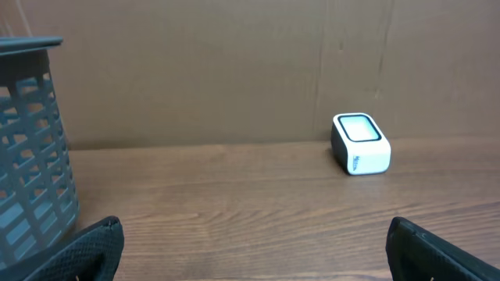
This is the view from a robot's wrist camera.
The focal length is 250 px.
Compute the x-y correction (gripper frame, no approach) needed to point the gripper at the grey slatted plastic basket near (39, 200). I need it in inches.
left by 9.6 / down by 4.5
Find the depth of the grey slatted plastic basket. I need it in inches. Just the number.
11.4
